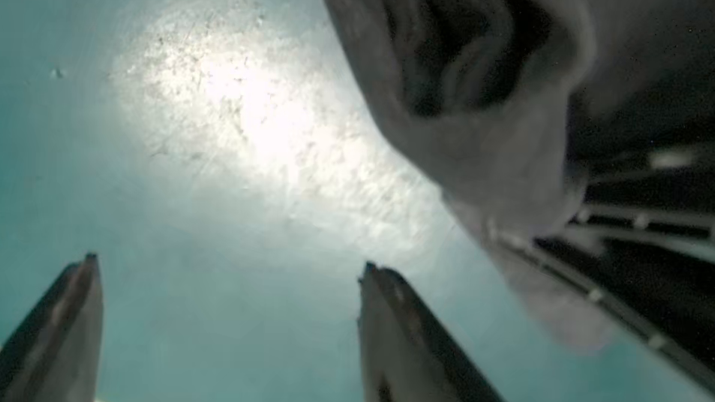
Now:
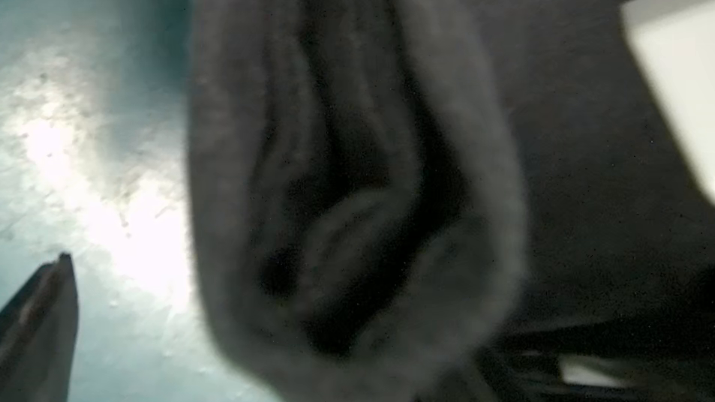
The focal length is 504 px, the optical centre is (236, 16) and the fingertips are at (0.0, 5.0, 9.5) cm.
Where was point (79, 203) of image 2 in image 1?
[205, 122]
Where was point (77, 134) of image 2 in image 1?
[193, 75]
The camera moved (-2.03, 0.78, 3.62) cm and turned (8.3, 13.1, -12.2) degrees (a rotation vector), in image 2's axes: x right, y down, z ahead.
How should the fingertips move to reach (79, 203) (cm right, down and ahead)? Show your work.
In image 1: (205, 122)
Lens distortion: small, but non-square pixels can throw off triangulation
Depth ≈ 13.3 cm
Right of the camera ≈ -4.2 cm
Down from the camera ≈ 4.6 cm
From the fingertips = (right, down, depth) - fingertips = (-4.2, 4.6, 13.3) - (0.0, 5.0, 9.5) = (-4.2, -0.4, 3.8) cm
Between the fingers? no
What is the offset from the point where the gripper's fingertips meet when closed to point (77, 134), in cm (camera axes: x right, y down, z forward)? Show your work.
In image 1: (193, 75)
Lens distortion: small
With the camera's turn undone = (193, 75) rotated by (-8.3, -13.1, 12.2) degrees = (49, 131)
Parallax in x = 49 - 77 = -28 px
Pixels from centre = 49 - 236 = -187 px
Depth = (focal length × move right - pixels from centre × move ahead) / parallax = (504 × (-2.03) - (-187) × 3.62) / (-28) = (-1023.12 - (-676.94)) / (-28) = -346.18 / (-28) = 12.4 cm
Right of the camera ≈ -3.9 cm
Down from the camera ≈ 2.7 cm
From the fingertips = (right, down, depth) - fingertips = (-3.9, 2.7, 12.4) - (0.0, 5.0, 9.5) = (-3.9, -2.3, 2.9) cm
Between the fingers? no
